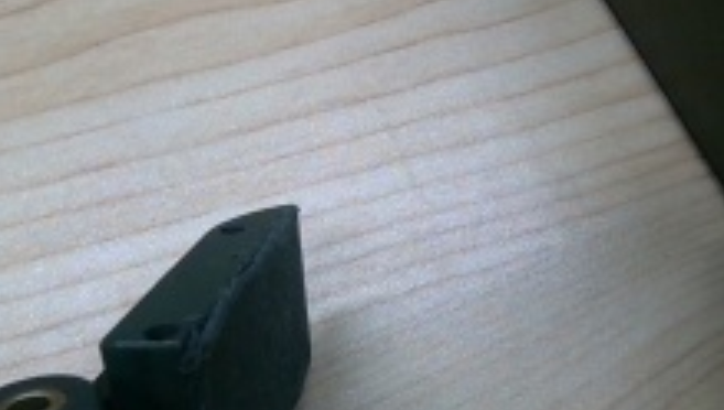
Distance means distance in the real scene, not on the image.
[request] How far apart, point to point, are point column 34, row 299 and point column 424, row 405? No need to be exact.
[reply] 6 cm.
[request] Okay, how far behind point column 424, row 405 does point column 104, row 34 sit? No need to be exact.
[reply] 4 cm.
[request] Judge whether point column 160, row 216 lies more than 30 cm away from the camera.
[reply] No.
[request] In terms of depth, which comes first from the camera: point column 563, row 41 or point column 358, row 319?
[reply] Point column 358, row 319.
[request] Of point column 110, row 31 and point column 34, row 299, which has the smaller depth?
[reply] Point column 34, row 299.
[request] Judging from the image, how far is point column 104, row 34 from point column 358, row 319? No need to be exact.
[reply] 7 cm.
